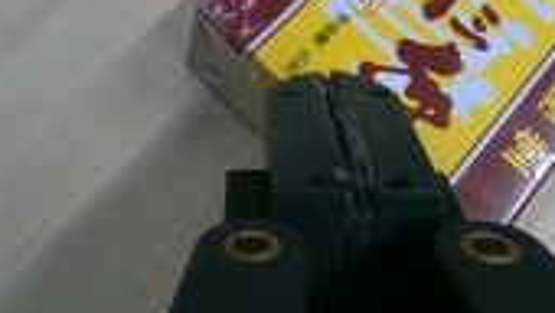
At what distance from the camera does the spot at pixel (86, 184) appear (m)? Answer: Approx. 0.122 meters
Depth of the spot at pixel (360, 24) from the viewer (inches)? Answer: Approx. 4.8 inches
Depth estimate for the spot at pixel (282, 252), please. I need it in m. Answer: Approx. 0.070 meters
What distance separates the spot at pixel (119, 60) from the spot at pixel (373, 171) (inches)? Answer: Approx. 2.6 inches
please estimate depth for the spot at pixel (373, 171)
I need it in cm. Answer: Approx. 8.0 centimeters
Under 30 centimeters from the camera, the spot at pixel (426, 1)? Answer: Yep
